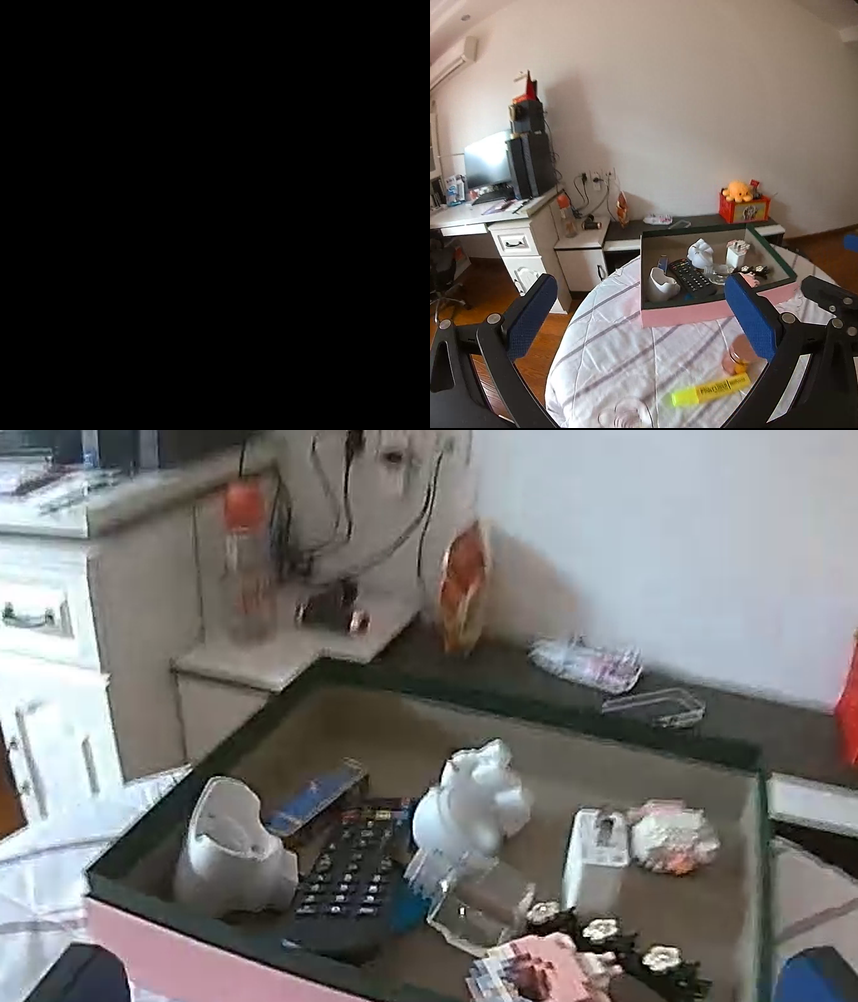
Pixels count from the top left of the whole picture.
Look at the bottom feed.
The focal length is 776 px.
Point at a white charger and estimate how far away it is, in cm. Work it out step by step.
Position in the image: (592, 857)
Edge pixels: (589, 918), (607, 809)
Span in the image = √((607 − 589)² + (918 − 809)²) = 110 px
Physical span ≈ 5.1 cm
Distance from the camera = focal length × physical span ÷ span in the image = 776 × 5.1 ÷ 110 = 36.0 cm
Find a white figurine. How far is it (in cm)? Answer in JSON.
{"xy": [478, 808], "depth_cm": 38.2}
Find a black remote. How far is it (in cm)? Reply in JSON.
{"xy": [351, 873], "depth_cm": 34.9}
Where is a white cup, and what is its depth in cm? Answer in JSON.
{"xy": [228, 852], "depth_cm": 32.2}
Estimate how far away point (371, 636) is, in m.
1.308
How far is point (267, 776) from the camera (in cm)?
42.8
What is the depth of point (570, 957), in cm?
31.1
